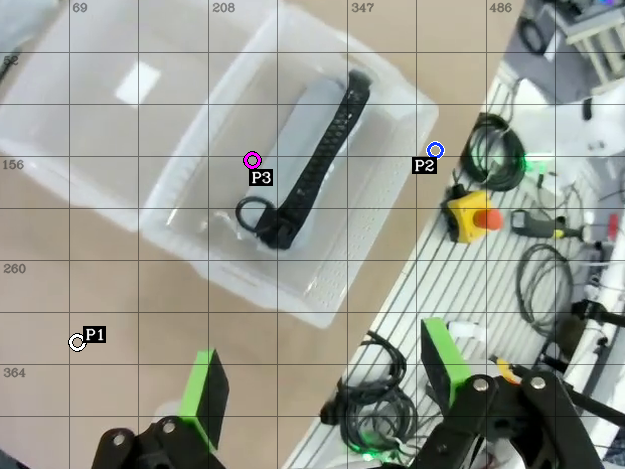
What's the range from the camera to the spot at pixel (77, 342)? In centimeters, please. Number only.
36.5

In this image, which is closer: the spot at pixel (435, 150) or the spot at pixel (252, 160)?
spot at pixel (252, 160)

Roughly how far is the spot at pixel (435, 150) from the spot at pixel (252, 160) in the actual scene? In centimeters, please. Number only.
25.4

